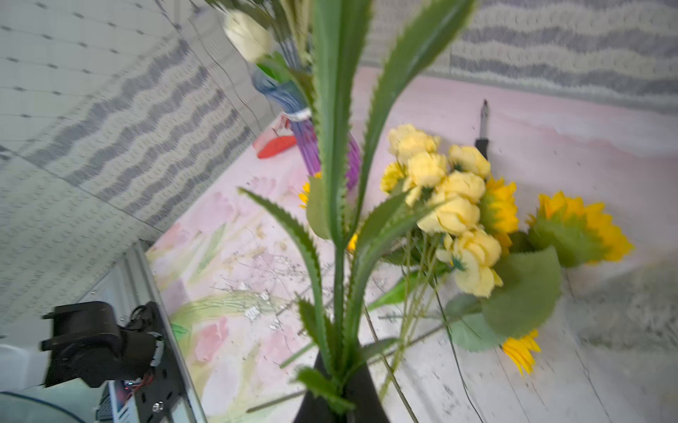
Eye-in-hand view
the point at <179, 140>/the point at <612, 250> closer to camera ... point at <612, 250>
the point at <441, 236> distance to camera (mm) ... 267
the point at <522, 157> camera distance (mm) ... 365
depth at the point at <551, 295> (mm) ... 212
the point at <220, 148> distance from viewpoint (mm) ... 651
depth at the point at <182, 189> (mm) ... 628
